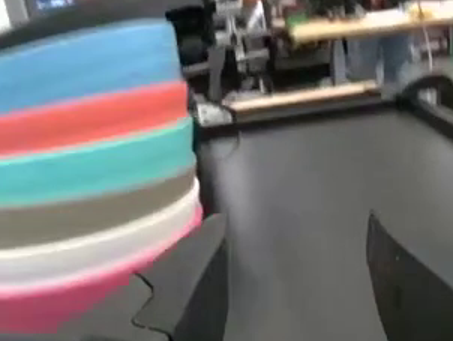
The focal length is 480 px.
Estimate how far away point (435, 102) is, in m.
0.773
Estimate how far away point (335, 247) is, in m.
0.426
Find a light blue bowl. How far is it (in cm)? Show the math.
Location: (114, 57)
Edge pixels: (23, 46), (35, 105)
Span in pixels = √((35 − 23)² + (105 − 46)²) = 60 px
Real span ≈ 2.3 cm
Depth = focal length × real span / span in pixels = 480 × 2.3 / 60 = 18.4 cm
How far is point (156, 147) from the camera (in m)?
0.219
